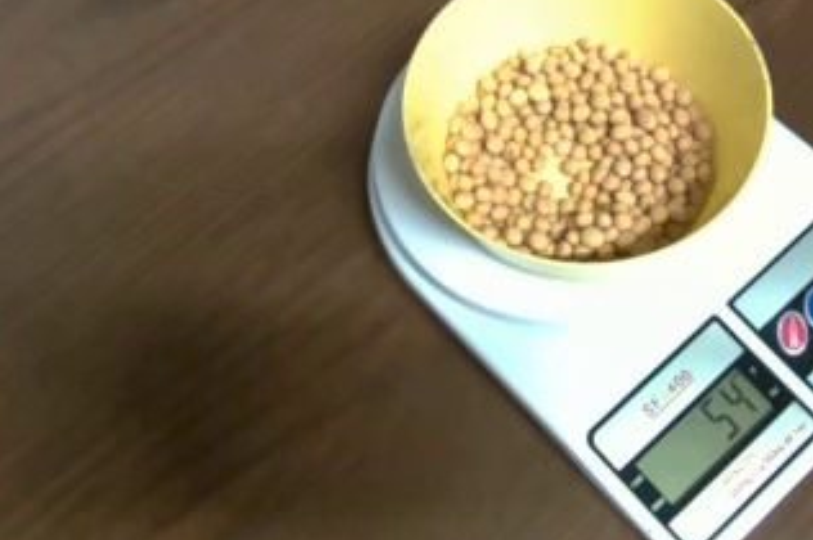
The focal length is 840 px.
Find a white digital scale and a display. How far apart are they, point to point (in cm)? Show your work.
White digital scale: at (698, 376), depth ~ 30.1 cm
Display: at (711, 430), depth ~ 29.7 cm
Gap across the image ~ 1.9 cm
Depth gap = 30.1 - 29.7 = 0.4 cm
Total distance = sqrt(gap across the image**2 + depth gap**2) = sqrt(1.9**2 + 0.4**2) = 1.9 cm
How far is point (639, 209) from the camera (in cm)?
29.3
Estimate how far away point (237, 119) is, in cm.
38.1
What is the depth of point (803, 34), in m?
0.371
